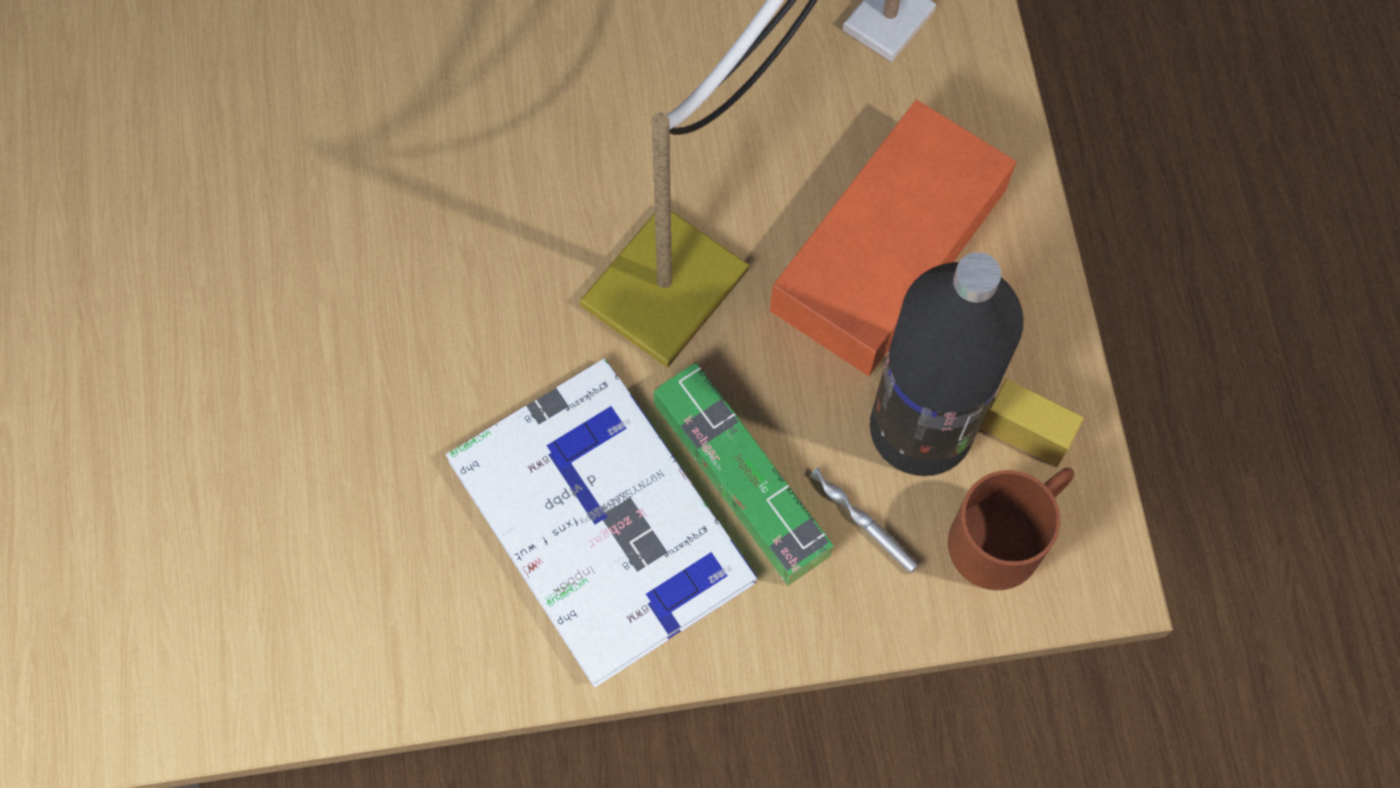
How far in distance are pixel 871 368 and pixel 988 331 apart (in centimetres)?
26.1

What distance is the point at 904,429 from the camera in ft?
4.64

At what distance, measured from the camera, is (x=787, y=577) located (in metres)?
1.45

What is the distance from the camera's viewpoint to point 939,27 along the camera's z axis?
164.7 centimetres

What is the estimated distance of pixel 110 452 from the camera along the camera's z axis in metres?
1.50

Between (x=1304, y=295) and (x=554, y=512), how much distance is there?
1.32 metres

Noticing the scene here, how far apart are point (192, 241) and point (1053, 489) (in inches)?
29.89

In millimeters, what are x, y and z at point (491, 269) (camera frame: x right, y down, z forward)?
(-179, -107, 1559)

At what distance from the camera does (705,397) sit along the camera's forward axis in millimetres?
1482

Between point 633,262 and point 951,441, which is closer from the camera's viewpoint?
point 951,441

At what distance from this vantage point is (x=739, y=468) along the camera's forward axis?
4.792ft

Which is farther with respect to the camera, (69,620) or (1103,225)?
(1103,225)

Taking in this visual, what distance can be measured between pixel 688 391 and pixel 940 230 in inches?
9.90

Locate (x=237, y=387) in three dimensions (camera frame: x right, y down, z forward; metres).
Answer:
(-0.388, -0.005, 1.520)

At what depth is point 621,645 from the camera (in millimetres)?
1428

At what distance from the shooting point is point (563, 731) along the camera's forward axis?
2.18 m

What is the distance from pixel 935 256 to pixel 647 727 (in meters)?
0.89

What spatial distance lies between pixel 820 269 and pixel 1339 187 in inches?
48.33

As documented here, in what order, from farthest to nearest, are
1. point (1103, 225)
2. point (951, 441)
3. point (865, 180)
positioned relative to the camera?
point (1103, 225) > point (865, 180) > point (951, 441)

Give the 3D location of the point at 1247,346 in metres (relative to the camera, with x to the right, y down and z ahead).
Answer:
(0.714, -0.062, 2.363)

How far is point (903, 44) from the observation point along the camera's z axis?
162.8cm

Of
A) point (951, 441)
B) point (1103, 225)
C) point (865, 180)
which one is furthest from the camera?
point (1103, 225)
